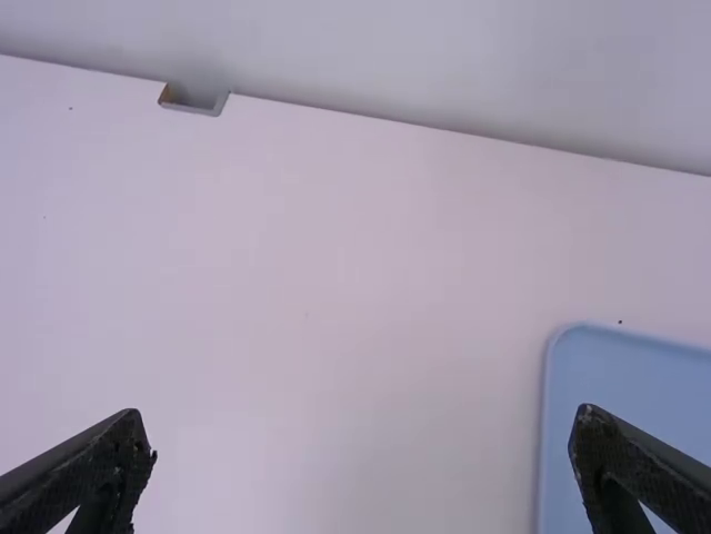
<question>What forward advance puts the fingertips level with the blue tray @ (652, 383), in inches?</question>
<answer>approximately 7.4 inches</answer>
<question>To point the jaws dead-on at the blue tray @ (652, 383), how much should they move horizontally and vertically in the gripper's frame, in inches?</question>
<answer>right 8.7 inches / down 5.7 inches</answer>
